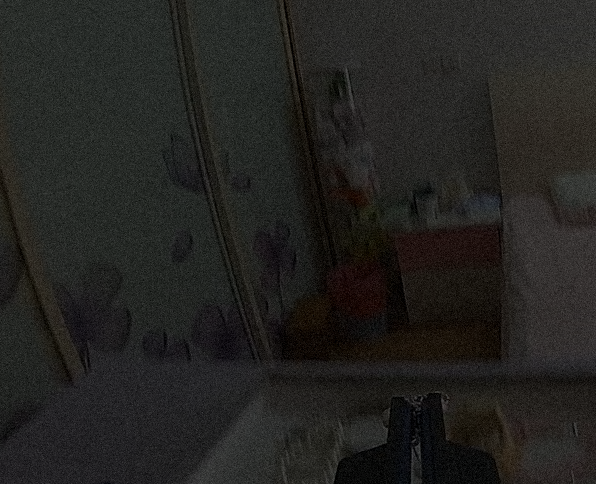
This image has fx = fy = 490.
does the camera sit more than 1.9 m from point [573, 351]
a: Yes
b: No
b
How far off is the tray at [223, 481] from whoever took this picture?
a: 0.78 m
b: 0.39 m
b
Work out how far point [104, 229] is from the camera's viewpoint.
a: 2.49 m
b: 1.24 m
b
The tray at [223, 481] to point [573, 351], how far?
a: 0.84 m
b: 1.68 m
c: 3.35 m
a
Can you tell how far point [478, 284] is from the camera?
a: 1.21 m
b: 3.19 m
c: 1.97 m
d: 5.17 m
c
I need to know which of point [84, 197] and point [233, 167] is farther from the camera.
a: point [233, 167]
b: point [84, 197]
a
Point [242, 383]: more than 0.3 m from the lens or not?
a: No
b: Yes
b
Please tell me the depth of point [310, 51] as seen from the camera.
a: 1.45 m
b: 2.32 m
b
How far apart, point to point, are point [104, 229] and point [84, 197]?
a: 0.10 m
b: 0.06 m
a
